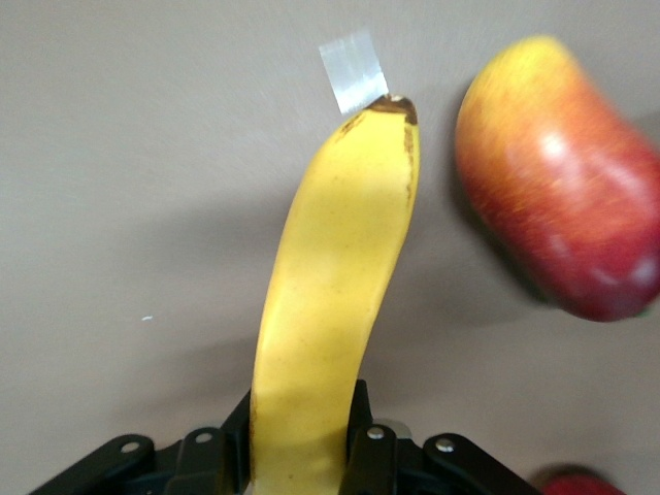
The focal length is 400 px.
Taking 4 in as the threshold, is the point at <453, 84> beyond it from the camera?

Yep

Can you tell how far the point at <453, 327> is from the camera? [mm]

Approximately 209 mm.

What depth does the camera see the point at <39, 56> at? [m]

I'd say 0.181 m.

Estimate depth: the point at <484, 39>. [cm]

Looks like 17.7 cm.

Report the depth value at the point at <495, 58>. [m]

0.155 m or so.

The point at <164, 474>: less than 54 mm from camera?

Nope

